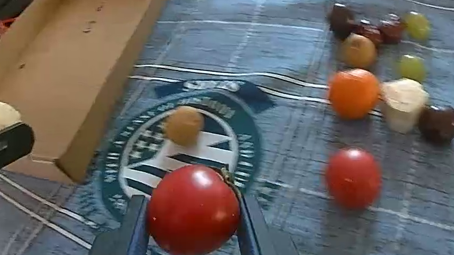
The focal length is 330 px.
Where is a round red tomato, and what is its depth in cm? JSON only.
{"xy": [193, 210], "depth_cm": 10.1}
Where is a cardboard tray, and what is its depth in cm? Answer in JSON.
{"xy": [65, 58], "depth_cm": 35.4}
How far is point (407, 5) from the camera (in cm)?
25.4
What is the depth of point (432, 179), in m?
0.16
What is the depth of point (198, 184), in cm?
10.7
